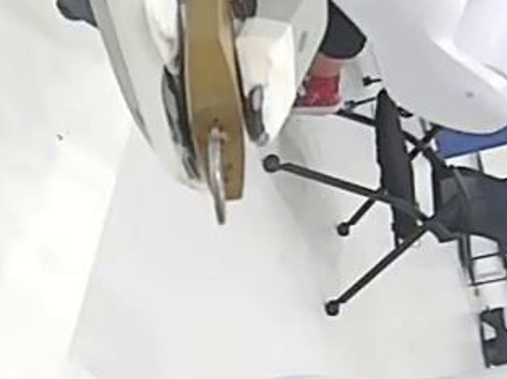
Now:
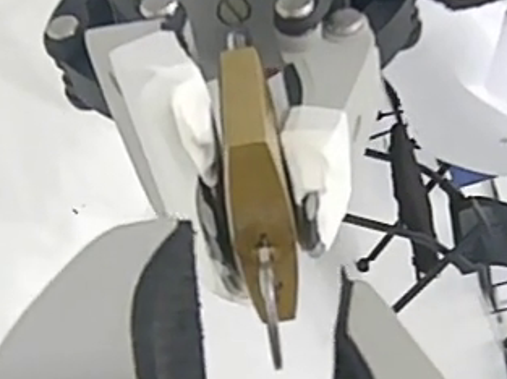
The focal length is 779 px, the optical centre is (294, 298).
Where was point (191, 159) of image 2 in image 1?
[159, 51]
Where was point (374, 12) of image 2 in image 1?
out of view
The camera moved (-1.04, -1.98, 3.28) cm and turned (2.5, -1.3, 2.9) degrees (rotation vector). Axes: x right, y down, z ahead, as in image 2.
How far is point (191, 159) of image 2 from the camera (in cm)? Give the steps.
Same point in image 1: (159, 51)
Lens distortion: small
Without the rotation = (159, 51) rotated by (-2.5, 1.3, -2.9) degrees = (167, 95)
Shift in y = 95 - 159 = -64 px
Pixels from centre = 95 - 298 = -203 px
Depth = (focal length · move down - pixels from centre · move ahead) / shift = (779 · (-1.98) - (-203) · 3.28) / (-64) = (-1542.42 - (-665.84)) / (-64) = -876.58 / (-64) = 13.7 cm
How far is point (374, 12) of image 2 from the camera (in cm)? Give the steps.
Same point in image 1: out of view, so can't triangulate
Depth ≈ 17.8 cm
